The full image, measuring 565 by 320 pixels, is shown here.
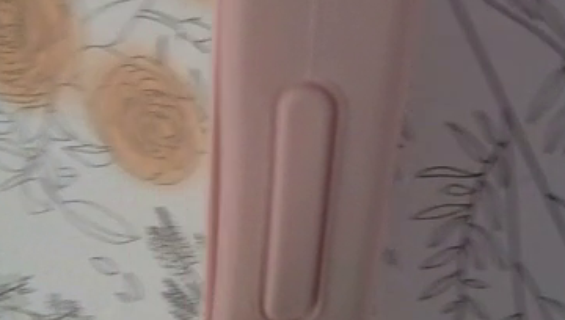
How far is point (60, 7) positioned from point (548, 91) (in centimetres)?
9.7

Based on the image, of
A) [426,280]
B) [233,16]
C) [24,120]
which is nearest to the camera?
[233,16]

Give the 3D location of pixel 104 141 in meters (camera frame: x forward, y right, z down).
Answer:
(0.147, -0.038, -0.004)

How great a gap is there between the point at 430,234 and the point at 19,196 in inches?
3.96

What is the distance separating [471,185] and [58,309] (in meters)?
0.11

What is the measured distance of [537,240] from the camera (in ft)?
0.36

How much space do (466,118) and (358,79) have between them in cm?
6.7

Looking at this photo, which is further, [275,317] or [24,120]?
[24,120]

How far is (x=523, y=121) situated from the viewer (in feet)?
0.35

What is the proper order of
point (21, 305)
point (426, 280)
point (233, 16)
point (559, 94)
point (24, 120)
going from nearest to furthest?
point (233, 16) → point (559, 94) → point (426, 280) → point (24, 120) → point (21, 305)

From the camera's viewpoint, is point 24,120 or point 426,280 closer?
point 426,280

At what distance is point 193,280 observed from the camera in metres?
0.15

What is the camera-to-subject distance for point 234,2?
0.05 metres

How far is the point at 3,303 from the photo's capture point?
0.18m

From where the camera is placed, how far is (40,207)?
16.2cm

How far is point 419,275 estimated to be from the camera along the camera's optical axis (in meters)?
0.12

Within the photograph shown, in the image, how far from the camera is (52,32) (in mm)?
143

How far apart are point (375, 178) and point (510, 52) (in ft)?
0.21

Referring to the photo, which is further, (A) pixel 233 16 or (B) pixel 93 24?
(B) pixel 93 24

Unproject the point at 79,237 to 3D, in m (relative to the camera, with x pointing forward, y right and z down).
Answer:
(0.160, -0.047, 0.018)

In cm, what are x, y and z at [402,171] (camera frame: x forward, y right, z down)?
(11.7, 2.1, 0.2)

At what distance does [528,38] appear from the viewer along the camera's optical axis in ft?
0.33
